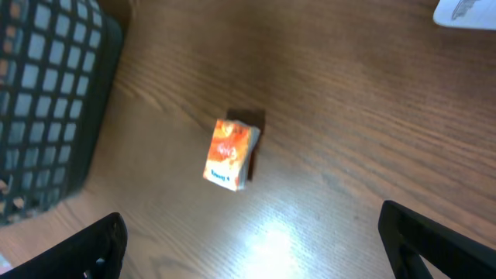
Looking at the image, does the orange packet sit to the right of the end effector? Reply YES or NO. NO
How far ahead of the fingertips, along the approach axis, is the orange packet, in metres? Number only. 0.186
